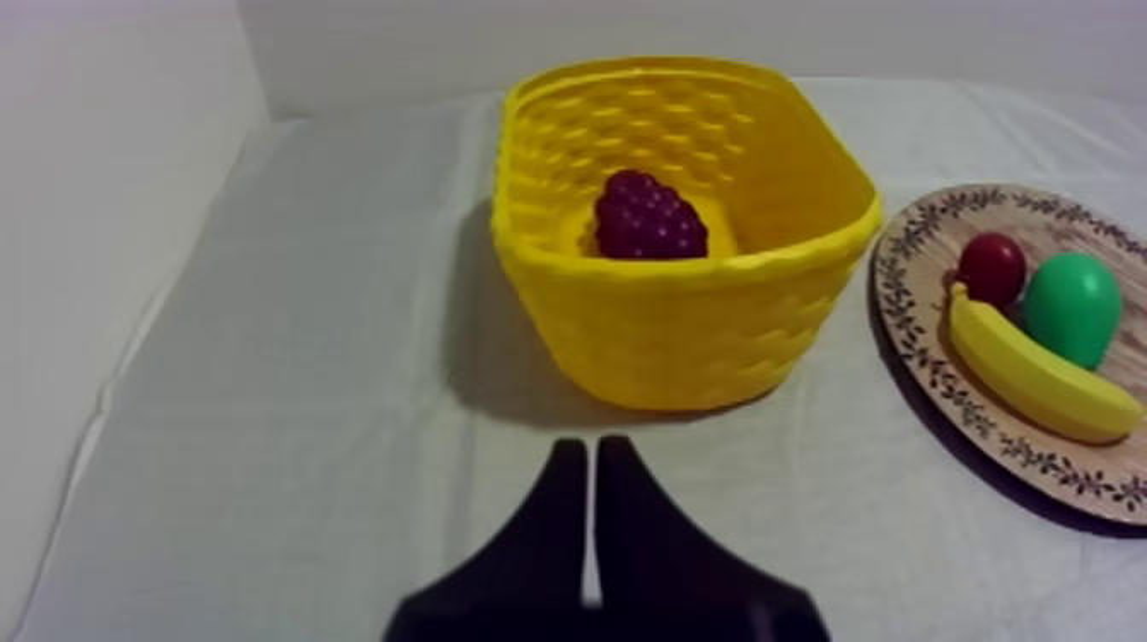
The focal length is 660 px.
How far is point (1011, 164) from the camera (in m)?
0.52
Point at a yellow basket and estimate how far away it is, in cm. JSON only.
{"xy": [683, 333], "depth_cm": 29.3}
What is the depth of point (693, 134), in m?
0.46
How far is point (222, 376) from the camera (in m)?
0.39
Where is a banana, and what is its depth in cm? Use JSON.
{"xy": [1042, 376], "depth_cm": 29.8}
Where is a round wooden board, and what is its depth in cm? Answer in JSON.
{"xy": [914, 282], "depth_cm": 40.0}
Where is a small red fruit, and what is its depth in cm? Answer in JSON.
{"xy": [994, 267], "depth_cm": 36.1}
